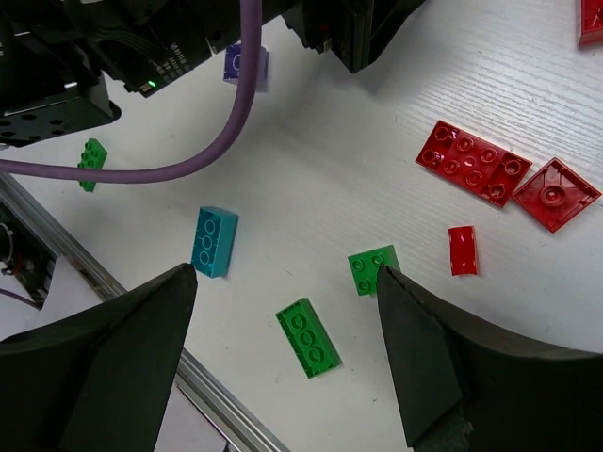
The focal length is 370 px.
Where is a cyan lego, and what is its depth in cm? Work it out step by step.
Location: (214, 241)
Edges: (207, 275), (219, 208)
Span in pixels = √((219 − 207)² + (275 − 208)²) = 68 px
Real span ≈ 6.8 cm
Distance from the camera = focal length × real span ÷ span in pixels = 370 × 6.8 ÷ 68 = 37.0 cm
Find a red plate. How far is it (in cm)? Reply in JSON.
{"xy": [474, 162], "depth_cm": 23.4}
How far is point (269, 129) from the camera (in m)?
0.34
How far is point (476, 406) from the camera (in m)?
0.07
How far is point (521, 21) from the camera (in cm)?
23.1
